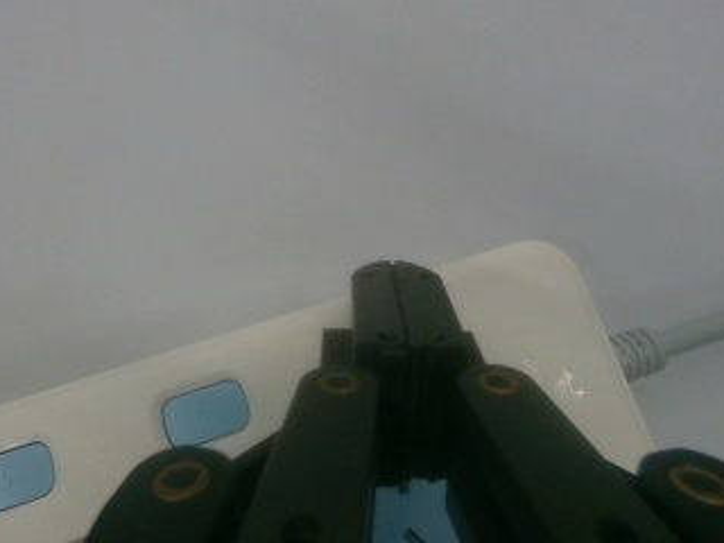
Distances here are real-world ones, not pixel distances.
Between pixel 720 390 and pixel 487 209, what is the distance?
0.086 meters

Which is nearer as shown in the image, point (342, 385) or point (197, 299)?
point (342, 385)

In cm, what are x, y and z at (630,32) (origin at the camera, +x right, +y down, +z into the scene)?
(9.4, -8.4, 17.4)

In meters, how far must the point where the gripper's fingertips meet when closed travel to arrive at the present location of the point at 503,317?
0.028

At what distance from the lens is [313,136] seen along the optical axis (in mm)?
156

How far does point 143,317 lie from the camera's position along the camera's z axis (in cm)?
14.0

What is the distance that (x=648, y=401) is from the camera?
14.3cm

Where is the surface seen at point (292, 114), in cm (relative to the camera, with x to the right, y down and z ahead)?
(-2.2, -5.1, 15.7)

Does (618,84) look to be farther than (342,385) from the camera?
Yes

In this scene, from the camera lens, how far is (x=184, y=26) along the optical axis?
0.161m

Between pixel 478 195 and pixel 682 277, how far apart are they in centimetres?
6.8

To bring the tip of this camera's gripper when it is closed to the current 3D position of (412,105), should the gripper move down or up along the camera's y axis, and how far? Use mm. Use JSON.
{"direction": "up", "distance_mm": 61}

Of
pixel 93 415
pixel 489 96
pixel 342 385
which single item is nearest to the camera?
pixel 342 385

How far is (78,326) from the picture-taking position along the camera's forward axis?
138 mm

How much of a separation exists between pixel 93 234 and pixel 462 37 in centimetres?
13.6

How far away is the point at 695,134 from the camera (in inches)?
6.57

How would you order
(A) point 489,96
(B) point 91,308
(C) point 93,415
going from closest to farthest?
(C) point 93,415 → (B) point 91,308 → (A) point 489,96

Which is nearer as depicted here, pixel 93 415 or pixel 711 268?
pixel 93 415

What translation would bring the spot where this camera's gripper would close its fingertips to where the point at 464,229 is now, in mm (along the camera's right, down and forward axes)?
(26, -19, 41)

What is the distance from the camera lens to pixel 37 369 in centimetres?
13.4

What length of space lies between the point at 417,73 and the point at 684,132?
9.2 centimetres

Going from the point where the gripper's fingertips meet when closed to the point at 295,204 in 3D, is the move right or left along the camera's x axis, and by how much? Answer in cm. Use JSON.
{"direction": "left", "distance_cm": 2.6}

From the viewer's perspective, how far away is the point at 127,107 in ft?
0.503

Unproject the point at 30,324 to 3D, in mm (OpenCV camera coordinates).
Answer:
(-95, 15, 137)

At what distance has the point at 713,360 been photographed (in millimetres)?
147

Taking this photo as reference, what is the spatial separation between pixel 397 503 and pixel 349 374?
2.6 cm

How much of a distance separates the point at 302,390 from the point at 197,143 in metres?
0.109
